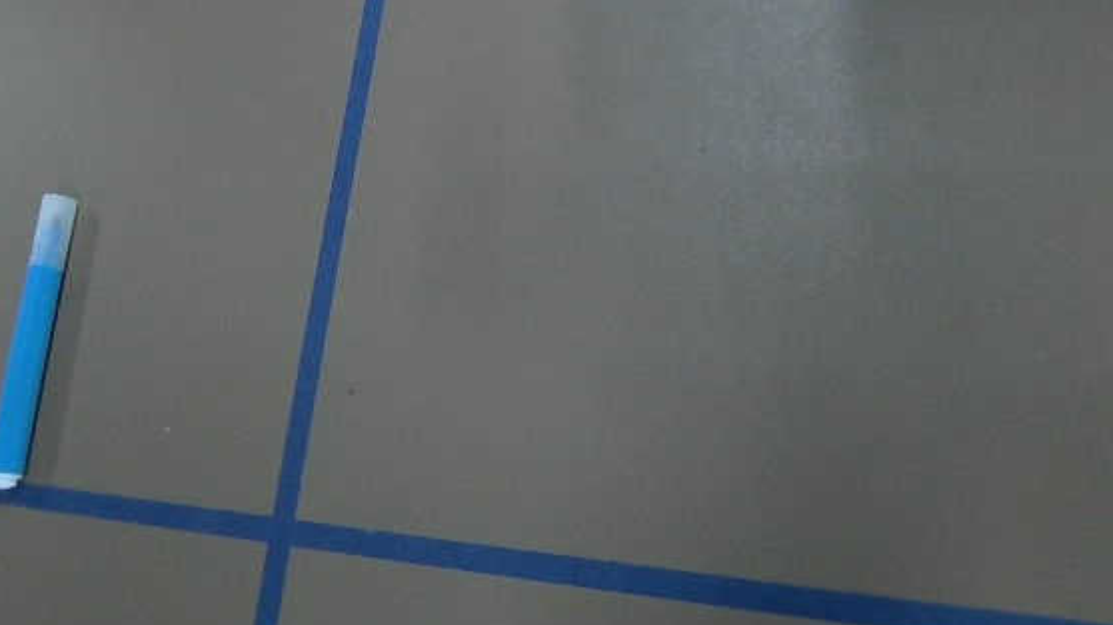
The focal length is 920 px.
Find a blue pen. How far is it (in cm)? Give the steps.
Location: (30, 342)
Edges: (2, 487), (59, 195)
Size in the image = √((59 - 2)² + (487 - 195)²) = 298 px
Physical size ≈ 13.3 cm
Distance = focal length · physical size / size in the image = 920 · 13.3 / 298 = 41.1 cm
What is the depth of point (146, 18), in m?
0.47
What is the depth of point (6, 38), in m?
0.49
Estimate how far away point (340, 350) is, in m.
0.39
